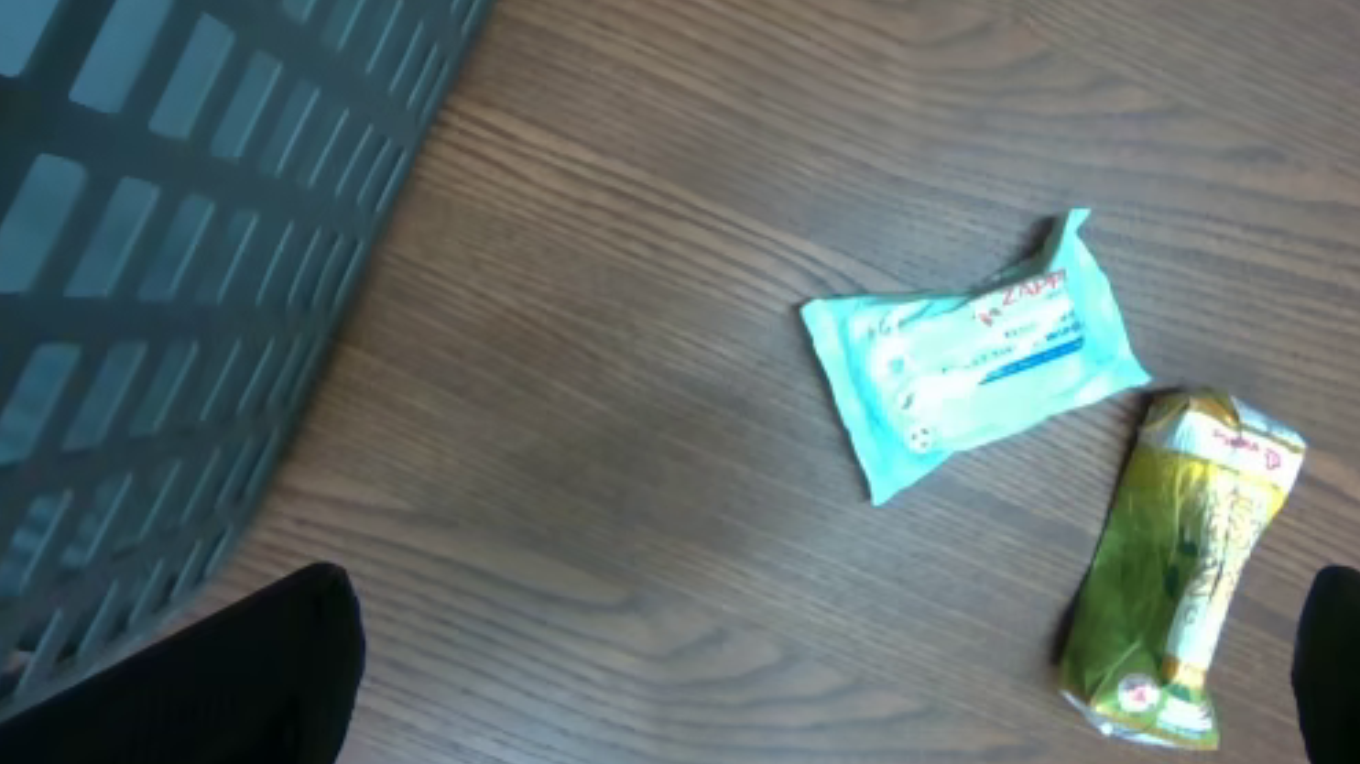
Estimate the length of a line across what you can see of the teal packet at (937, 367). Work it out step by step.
Physical size ≈ 12.3 cm
Edges: (839, 405), (1113, 301)
Size in the image = √((1113 - 839)² + (405 - 301)²) = 293 px
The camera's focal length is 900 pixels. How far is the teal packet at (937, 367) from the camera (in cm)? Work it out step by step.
Distance from the camera = focal length · physical size / size in the image = 900 · 12.3 / 293 = 37.8 cm
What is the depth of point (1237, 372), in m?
0.392
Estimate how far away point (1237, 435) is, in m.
0.344
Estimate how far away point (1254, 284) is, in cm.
39.5
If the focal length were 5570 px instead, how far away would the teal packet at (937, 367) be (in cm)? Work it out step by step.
Distance from the camera = focal length · physical size / size in the image = 5570 · 12.3 / 293 = 233.8 cm
